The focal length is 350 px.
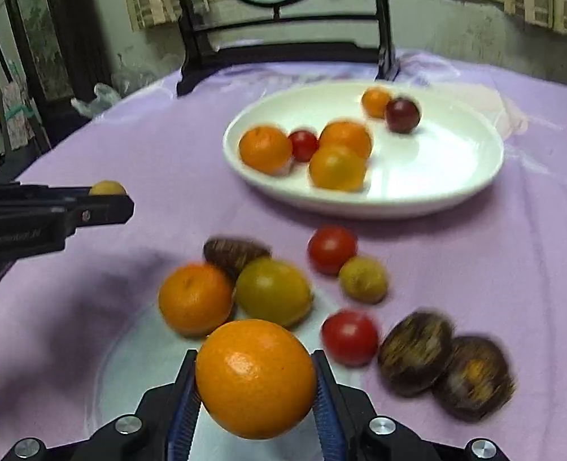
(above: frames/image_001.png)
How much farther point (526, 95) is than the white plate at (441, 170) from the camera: 11.1 cm.
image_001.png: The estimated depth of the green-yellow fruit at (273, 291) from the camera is 17.7 cm.
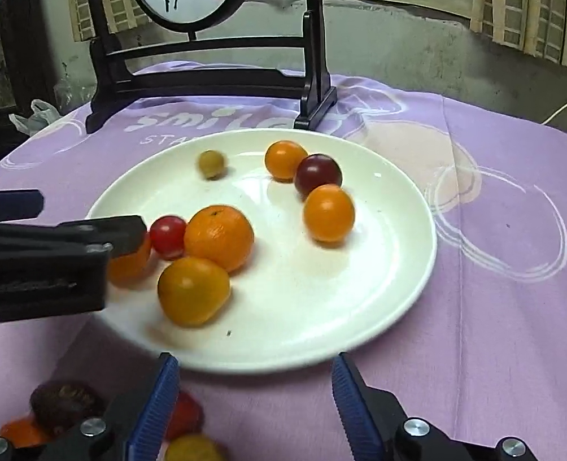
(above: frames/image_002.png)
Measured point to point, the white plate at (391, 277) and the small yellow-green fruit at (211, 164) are 18.5 cm apart.
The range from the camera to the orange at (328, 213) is 22.7 cm.
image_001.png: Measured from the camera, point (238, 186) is 30.7 cm away.
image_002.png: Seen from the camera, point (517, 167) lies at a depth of 32.2 cm.
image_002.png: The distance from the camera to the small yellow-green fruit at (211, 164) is 30.8 cm.
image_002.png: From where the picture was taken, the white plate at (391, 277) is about 21.5 cm away.
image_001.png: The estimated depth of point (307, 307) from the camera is 18.5 cm.
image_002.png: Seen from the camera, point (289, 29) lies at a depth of 94.2 cm.
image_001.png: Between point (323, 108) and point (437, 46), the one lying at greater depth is point (437, 46).
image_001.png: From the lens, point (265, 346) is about 9.7 cm away.
